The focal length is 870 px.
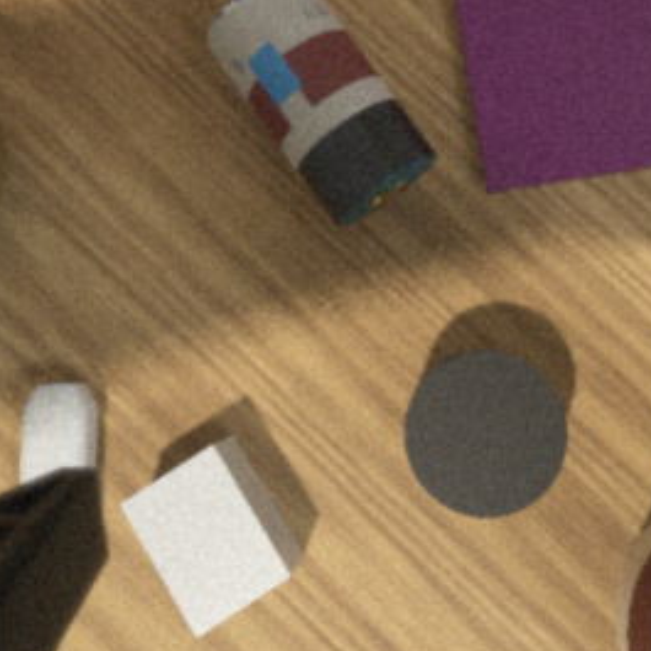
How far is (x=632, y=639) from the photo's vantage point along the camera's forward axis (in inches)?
8.40

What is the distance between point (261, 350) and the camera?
0.249 meters

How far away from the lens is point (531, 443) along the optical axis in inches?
8.45

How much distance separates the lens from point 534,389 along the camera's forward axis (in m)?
0.215

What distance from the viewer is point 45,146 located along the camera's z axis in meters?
0.258

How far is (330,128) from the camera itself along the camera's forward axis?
21.4 centimetres
